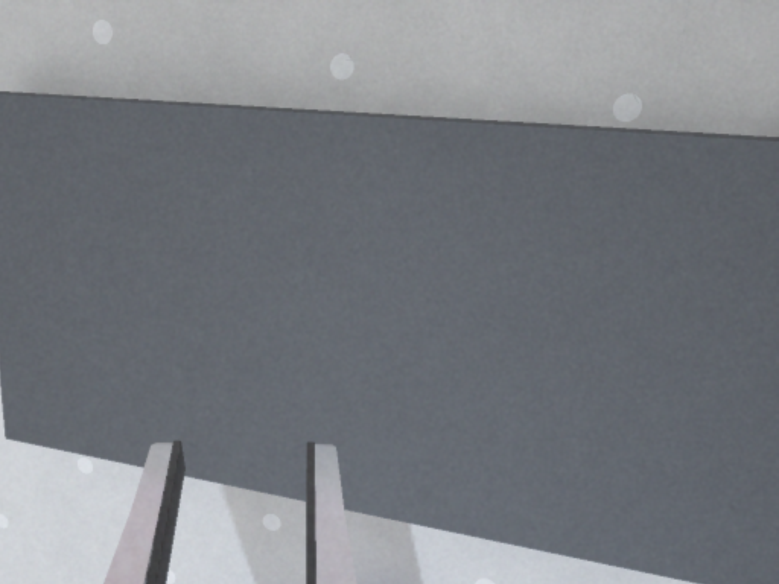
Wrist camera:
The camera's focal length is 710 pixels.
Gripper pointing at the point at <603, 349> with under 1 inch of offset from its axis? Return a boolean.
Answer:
false
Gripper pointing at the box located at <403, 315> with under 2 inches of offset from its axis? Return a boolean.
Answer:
true
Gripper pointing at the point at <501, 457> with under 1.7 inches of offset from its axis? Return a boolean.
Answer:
false
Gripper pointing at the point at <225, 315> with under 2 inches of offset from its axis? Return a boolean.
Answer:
true
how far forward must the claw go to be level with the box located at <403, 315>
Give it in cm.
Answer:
6.2 centimetres
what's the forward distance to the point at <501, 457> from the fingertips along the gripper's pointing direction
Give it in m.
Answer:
0.041 metres
